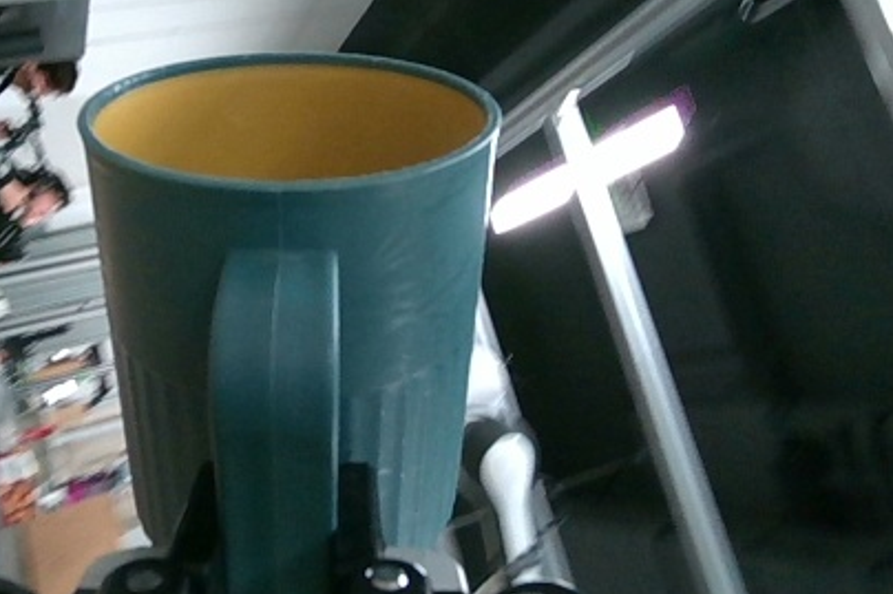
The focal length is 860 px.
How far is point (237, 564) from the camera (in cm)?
12.6
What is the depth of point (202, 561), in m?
0.12
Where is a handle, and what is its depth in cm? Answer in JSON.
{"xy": [277, 400], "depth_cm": 11.5}
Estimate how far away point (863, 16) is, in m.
0.98
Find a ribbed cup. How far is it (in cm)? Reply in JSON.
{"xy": [354, 288], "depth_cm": 13.1}
